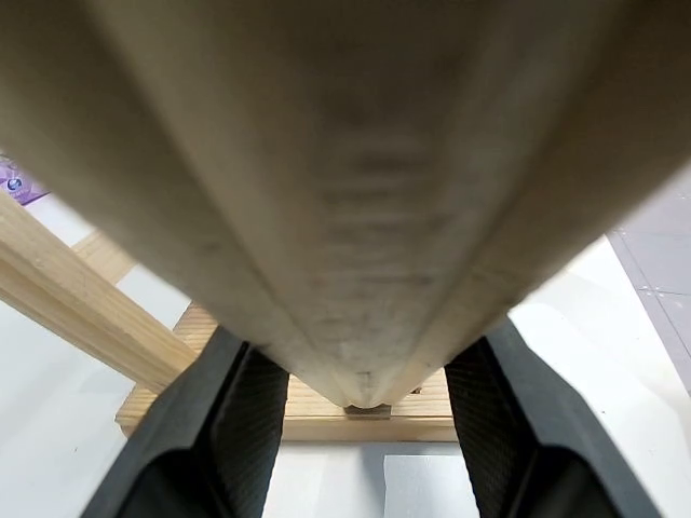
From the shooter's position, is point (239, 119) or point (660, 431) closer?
point (239, 119)

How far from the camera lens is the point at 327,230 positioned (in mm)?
43

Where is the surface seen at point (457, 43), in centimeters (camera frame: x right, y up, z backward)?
(0.9, 2.2, -3.0)

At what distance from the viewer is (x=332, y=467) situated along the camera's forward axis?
18.7cm

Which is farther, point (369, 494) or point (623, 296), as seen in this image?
point (623, 296)

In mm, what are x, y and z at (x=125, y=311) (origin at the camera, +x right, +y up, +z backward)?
(-115, -16, -164)

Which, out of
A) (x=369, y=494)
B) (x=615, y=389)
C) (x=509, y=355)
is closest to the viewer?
(x=509, y=355)

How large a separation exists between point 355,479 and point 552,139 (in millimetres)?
195

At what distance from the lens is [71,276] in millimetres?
138

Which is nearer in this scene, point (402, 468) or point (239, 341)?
point (239, 341)

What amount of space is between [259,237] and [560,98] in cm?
3.7

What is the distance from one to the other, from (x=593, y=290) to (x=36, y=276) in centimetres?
39.1

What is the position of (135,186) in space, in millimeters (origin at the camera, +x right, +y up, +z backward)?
(-25, 11, -38)

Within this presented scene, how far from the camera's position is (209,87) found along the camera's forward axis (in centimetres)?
3.1

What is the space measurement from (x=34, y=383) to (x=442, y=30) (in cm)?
37.6

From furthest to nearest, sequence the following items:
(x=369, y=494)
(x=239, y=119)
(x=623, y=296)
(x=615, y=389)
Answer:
(x=623, y=296), (x=615, y=389), (x=369, y=494), (x=239, y=119)

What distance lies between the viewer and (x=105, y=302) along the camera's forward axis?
6.02 inches

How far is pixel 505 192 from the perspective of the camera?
0.039 meters

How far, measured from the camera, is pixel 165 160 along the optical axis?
3.6cm

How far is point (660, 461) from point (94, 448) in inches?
14.18

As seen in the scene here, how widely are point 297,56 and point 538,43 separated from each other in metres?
0.023

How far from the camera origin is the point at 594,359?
251 mm

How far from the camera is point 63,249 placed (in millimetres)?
137
